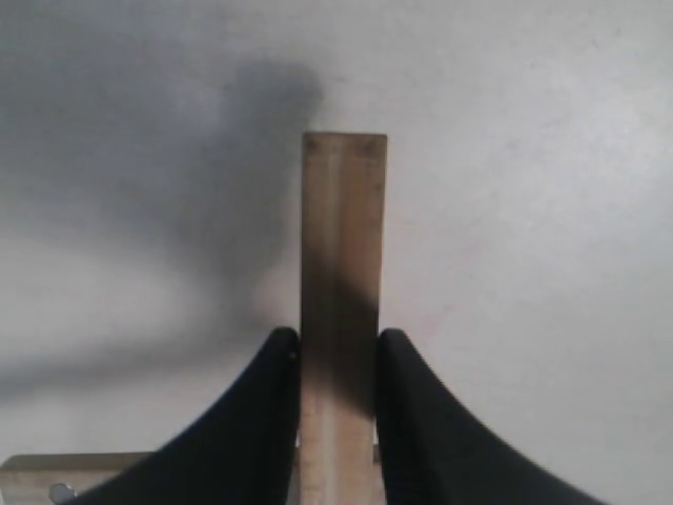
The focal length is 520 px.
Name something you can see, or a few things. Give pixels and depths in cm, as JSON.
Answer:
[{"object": "wooden stick", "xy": [343, 231], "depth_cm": 9.7}]

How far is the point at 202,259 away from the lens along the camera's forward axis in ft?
0.455

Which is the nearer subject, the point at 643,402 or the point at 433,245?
the point at 433,245

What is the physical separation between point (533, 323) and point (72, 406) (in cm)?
14.9

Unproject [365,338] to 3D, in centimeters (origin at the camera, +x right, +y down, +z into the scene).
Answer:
(0.6, 2.2, 10.2)

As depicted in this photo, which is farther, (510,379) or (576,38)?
(510,379)

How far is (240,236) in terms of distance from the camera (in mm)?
135

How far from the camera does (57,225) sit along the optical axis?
130 mm

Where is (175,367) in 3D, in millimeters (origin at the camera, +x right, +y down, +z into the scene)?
(-50, 43, 162)

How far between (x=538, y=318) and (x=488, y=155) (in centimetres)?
6.2

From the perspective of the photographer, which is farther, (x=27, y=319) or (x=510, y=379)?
(x=510, y=379)

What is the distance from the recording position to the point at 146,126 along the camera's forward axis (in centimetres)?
11.7

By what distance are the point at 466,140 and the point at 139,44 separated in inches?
2.97

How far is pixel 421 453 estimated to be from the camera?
0.229 feet

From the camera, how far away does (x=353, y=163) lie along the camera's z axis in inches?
3.71

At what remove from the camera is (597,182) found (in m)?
0.134

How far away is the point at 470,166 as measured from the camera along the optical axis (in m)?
0.128

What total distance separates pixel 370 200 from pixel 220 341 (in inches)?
3.30
